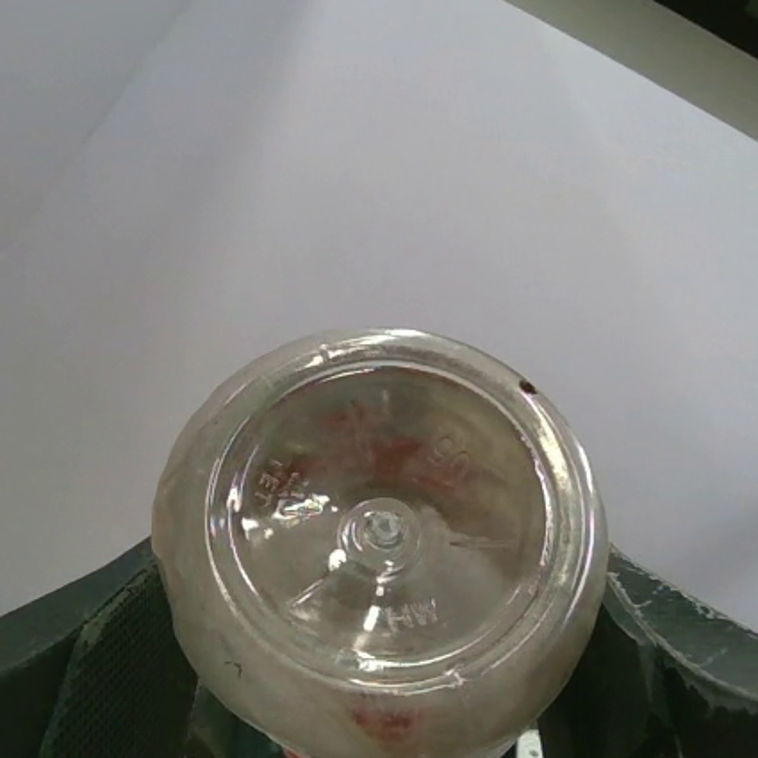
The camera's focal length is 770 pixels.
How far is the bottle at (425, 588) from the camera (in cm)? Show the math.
Real size ≈ 5.6 cm
Opposite edges: (213, 394), (550, 702)
Size in the image = √((550 − 213)² + (702 − 394)²) = 457 px
Depth = focal length × real size ÷ size in the image = 770 × 5.6 ÷ 457 = 9.4 cm
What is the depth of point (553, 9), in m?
2.491
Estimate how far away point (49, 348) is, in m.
0.907
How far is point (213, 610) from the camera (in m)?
0.086
